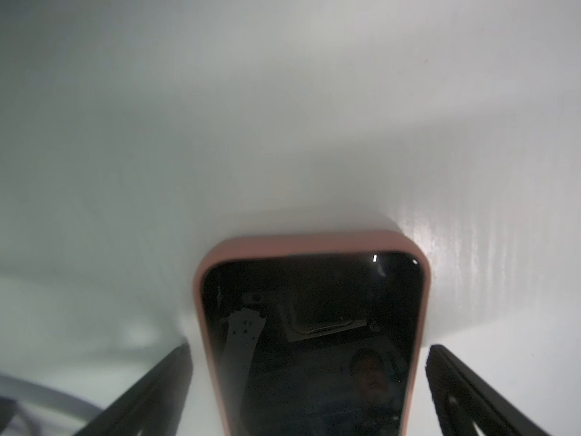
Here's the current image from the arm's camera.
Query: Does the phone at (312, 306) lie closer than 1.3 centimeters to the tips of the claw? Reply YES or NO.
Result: NO
